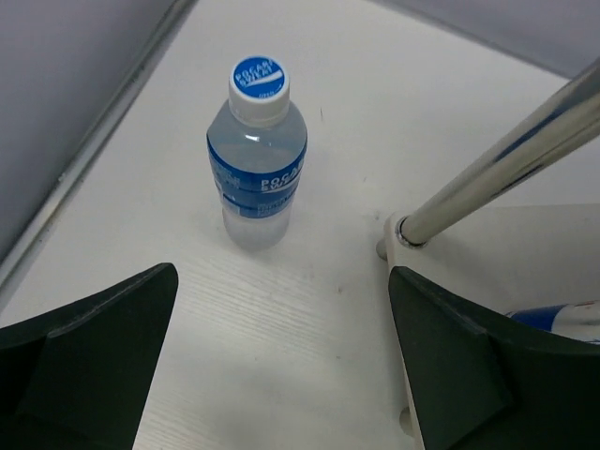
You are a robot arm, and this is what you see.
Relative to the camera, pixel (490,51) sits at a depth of 477 mm.
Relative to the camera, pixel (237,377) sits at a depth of 321 mm.
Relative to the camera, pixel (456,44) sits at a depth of 475 mm.
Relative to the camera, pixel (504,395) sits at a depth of 68 mm.
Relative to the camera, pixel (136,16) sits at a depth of 426 mm.
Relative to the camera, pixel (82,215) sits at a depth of 355 mm.
